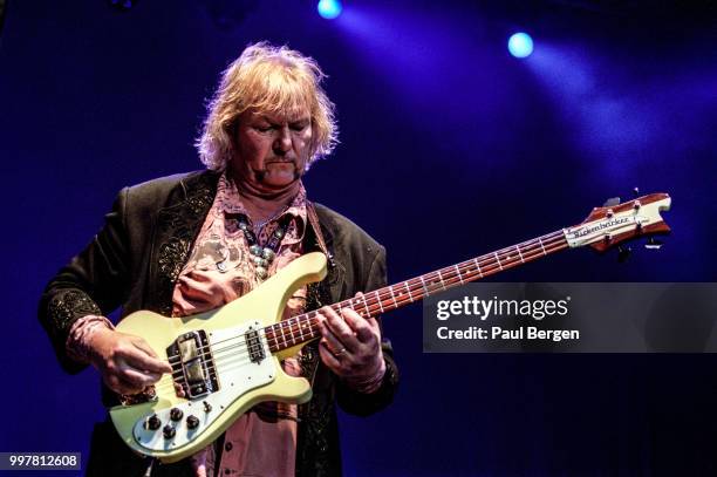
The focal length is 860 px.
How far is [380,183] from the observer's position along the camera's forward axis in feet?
13.5

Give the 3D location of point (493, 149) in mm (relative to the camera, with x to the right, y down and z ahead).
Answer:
(651, -428, 4148)

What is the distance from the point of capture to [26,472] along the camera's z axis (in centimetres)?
382

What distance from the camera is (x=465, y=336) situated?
12.9ft

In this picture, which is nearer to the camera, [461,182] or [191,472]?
[191,472]

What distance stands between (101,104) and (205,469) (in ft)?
7.59

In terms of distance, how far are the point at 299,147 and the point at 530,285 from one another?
6.22 ft

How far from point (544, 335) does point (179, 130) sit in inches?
76.4

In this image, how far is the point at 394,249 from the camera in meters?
4.09

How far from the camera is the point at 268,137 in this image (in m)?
2.42

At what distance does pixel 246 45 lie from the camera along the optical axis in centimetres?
409

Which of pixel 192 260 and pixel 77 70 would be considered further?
pixel 77 70

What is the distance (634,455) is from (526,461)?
1.66 ft

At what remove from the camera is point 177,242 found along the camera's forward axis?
2326 millimetres

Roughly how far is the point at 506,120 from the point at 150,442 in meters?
2.62

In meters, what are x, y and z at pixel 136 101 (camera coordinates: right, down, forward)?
(-1.03, -0.64, 4.02)

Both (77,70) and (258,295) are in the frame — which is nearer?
(258,295)

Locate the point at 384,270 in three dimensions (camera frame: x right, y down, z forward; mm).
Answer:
(78, 94, 2566)

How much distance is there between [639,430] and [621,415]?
11cm

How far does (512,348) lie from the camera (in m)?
3.94

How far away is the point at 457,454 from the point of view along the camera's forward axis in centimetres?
400
